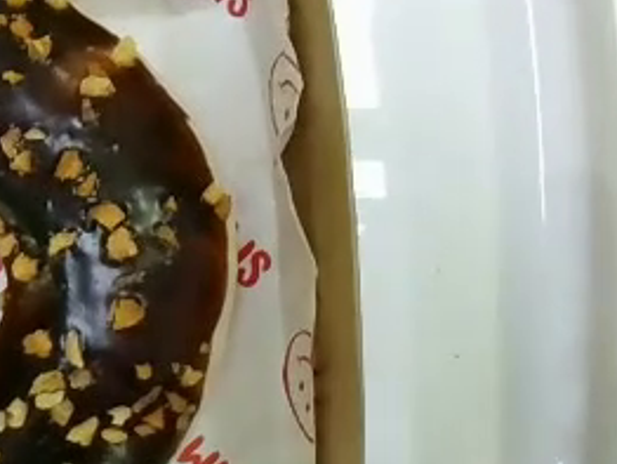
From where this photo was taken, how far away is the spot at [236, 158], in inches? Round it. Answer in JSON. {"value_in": 5}
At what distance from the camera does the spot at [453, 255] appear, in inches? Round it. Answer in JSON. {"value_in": 6}
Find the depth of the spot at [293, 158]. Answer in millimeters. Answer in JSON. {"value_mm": 135}
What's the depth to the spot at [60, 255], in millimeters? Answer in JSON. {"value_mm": 107}
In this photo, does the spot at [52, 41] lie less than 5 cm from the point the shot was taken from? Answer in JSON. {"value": false}
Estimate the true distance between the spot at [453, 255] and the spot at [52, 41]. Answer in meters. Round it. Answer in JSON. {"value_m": 0.07}
